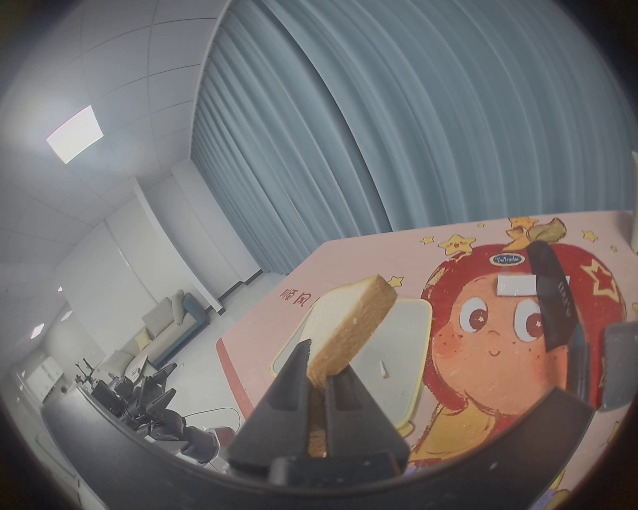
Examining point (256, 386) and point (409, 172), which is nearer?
point (256, 386)

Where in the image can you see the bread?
(349, 322)

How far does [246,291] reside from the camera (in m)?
3.117

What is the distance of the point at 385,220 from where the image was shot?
3.410 ft

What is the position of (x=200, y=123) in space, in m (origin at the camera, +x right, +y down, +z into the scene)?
(-1.670, -1.868, 1.754)

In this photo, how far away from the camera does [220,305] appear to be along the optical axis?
2.824 metres

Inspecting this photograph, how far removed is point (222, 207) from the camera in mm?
3029

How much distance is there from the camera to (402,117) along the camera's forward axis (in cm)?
63.8

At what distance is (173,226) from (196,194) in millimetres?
800

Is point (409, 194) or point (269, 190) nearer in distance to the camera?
point (409, 194)

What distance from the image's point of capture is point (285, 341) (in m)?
0.336

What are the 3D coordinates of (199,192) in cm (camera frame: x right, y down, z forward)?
(-241.1, -127.6, 294.3)

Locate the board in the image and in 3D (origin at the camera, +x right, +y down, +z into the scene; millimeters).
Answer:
[406,344], at (119, 123, 204)

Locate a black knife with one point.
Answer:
(556, 298)

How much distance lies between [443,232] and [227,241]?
367.5cm

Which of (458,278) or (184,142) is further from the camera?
(184,142)

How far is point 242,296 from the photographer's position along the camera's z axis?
3.011 meters

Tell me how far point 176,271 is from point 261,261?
1.708m

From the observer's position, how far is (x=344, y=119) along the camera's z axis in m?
0.808

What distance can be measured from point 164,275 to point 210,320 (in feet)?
4.186
